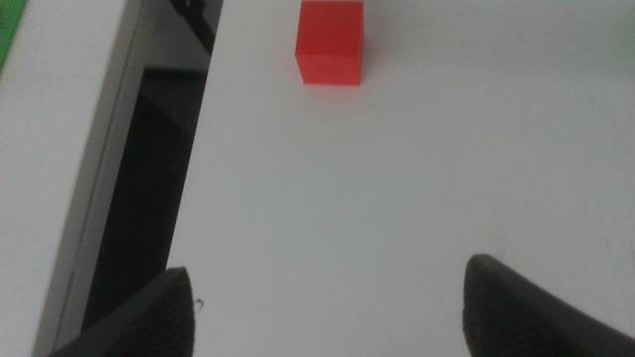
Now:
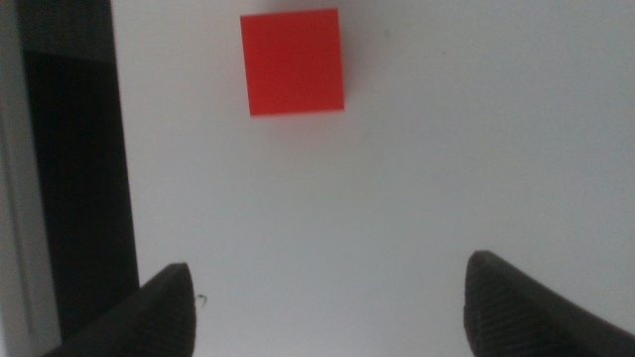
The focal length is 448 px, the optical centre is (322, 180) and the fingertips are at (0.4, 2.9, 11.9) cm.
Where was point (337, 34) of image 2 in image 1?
[362, 21]
